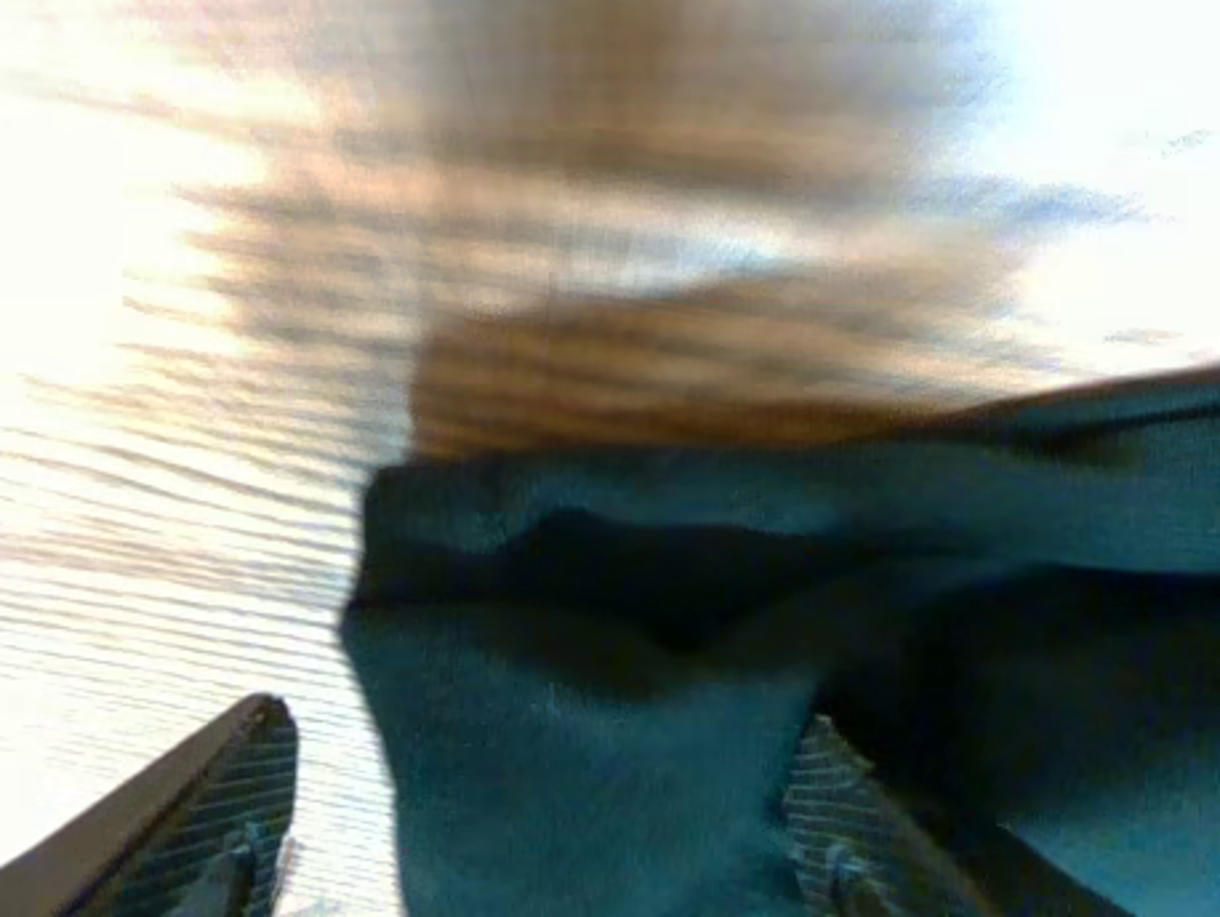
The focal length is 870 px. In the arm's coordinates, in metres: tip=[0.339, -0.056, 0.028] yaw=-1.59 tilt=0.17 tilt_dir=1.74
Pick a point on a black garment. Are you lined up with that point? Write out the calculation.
Black garment: pixel (1066, 585)
Going straight down, the gripper lands at: (563, 658)
Offset right in the picture ≈ 0.059 m
Offset up in the picture ≈ 0.011 m
Picture right, in the arm's axes = (cos(yaw), sin(yaw)) = (cos(-1.59), sin(-1.59)) = (-0.019, -1.000)
Picture up, in the arm's axes = (-sin(yaw), cos(yaw)) = (1.000, -0.019)
Move = offset right × picture right + offset up × picture up = 0.059 × (-0.019, -1.000) + 0.011 × (1.000, -0.019) = (0.010, -0.059) m
Target = tip + move = (0.339, -0.056) + (0.010, -0.059) = (0.349, -0.115) m
Length of the move = √(0.010² + (-0.059)²) = 0.060 m
Lined up (within 0.02 m)? 0.060 ≥ 0.02, so no
